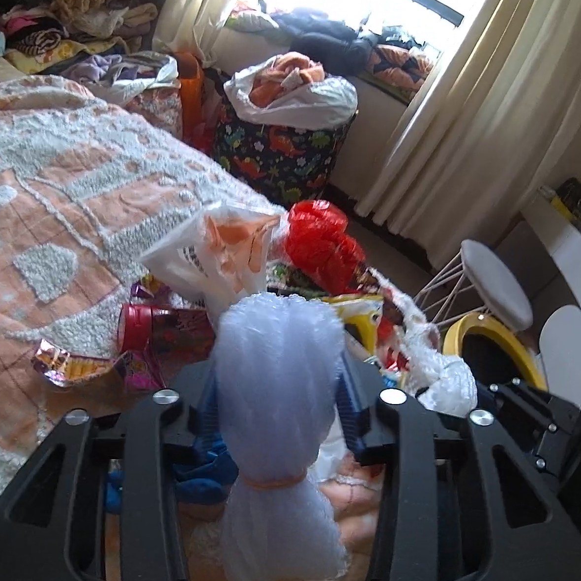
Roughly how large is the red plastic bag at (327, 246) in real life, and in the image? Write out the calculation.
True span ≈ 8.4 cm
Edges: (287, 214), (355, 269)
Apparent span = √((355 − 287)² + (269 − 214)²) = 87 px
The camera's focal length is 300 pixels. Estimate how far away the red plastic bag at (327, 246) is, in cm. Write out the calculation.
Distance = focal length × true span / apparent span = 300 × 8.4 / 87 = 29.0 cm
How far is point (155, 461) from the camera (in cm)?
5.4
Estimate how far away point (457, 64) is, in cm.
80.6
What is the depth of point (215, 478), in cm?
10.7
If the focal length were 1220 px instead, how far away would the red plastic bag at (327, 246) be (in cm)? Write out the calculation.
Distance = focal length × true span / apparent span = 1220 × 8.4 / 87 = 117.8 cm
